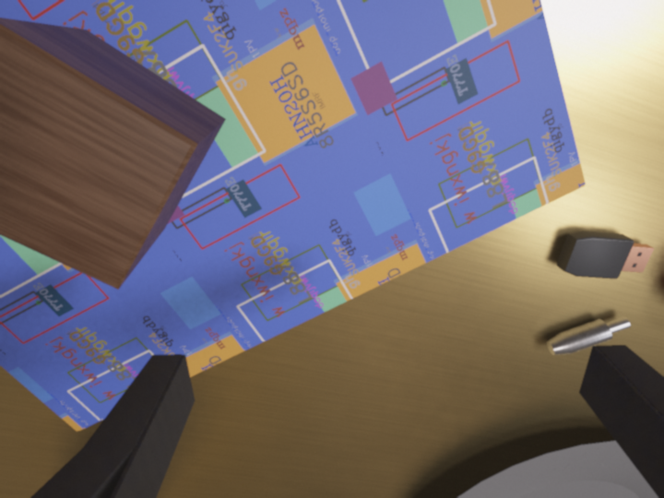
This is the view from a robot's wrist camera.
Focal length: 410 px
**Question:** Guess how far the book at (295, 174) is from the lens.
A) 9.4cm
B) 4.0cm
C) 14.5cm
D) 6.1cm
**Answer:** C) 14.5cm

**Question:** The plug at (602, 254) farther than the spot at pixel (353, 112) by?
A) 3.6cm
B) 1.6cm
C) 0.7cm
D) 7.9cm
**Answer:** A) 3.6cm

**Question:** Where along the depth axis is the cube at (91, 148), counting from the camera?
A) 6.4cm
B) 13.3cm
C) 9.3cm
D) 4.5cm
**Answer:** C) 9.3cm

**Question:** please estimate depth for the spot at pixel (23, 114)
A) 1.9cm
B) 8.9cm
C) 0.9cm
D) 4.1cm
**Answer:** B) 8.9cm

